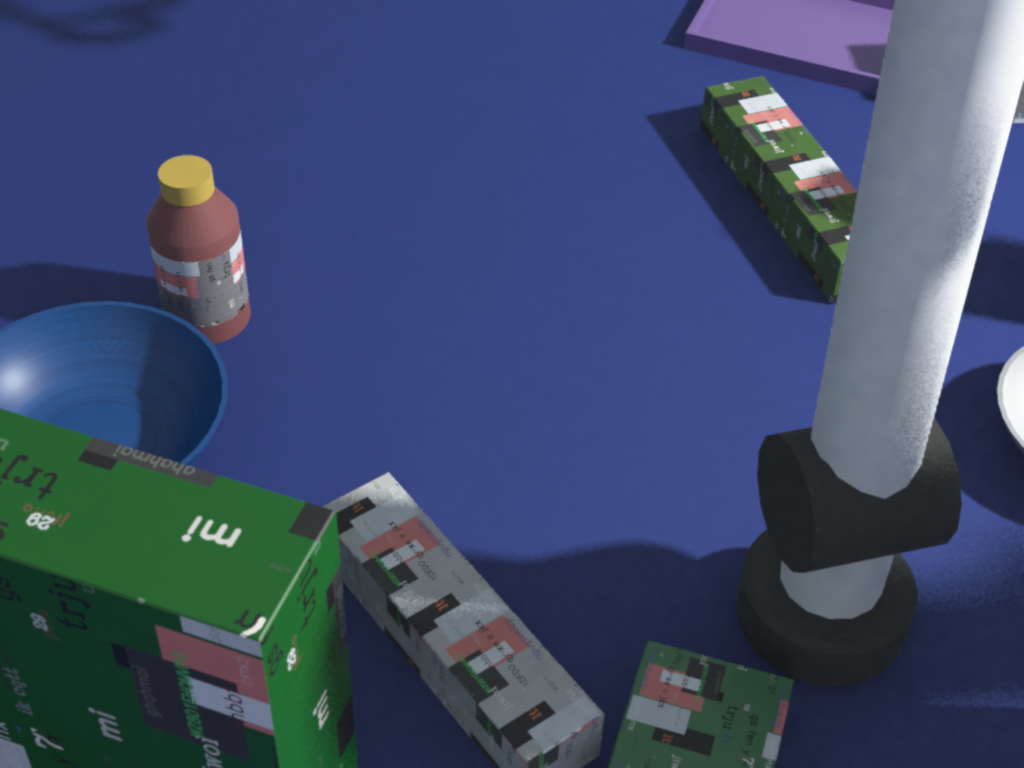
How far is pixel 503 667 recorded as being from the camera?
2.421 ft

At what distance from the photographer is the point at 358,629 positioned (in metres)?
0.80

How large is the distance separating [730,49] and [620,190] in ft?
0.60

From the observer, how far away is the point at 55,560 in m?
0.55

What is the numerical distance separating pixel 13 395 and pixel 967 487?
1.785ft

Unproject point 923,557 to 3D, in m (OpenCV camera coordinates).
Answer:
(0.223, 0.094, 0.839)

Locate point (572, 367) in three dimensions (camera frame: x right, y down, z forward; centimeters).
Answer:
(3.6, -1.0, 93.4)

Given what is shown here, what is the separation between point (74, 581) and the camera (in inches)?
21.47

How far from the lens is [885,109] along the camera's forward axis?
58.6cm

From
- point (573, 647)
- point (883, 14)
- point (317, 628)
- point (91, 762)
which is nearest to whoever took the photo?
point (317, 628)

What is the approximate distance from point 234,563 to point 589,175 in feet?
1.88

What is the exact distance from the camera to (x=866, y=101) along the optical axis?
1.13m

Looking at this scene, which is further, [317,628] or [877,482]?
[877,482]

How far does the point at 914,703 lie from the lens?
0.77 metres

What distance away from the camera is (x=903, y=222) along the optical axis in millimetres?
604

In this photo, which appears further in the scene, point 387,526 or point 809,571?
point 387,526

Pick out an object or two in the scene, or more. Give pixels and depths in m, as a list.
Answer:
- tray (798, 37): 1.185 m
- box (461, 634): 0.751 m

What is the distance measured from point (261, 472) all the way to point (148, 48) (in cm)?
43.6
